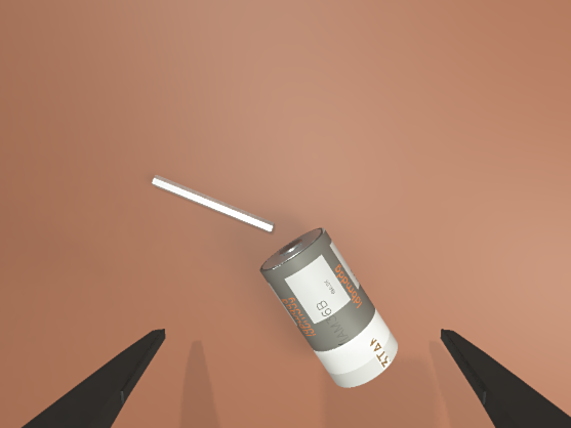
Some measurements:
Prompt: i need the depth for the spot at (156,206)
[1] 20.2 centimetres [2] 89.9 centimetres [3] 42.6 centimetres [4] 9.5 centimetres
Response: 1

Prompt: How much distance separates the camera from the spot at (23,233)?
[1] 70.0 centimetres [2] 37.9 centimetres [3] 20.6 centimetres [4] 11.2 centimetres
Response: 3

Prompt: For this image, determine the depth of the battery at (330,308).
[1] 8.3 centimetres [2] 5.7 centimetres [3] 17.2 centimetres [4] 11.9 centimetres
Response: 3

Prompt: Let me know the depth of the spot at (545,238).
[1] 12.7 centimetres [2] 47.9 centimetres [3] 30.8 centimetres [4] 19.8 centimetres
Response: 4

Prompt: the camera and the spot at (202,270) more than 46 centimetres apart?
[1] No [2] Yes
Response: 1

